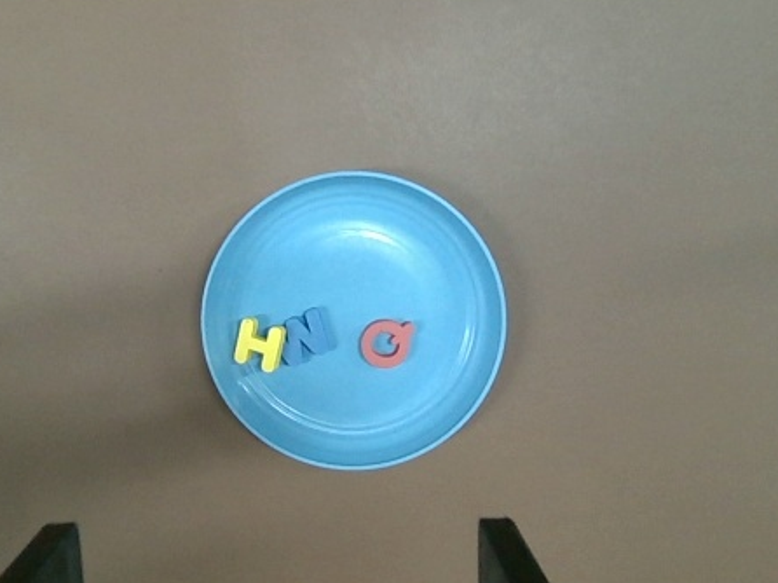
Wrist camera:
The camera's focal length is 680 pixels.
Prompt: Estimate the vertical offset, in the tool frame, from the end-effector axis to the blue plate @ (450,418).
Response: Down: 6.3 cm.

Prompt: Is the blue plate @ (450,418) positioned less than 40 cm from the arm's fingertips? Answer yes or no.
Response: Yes.

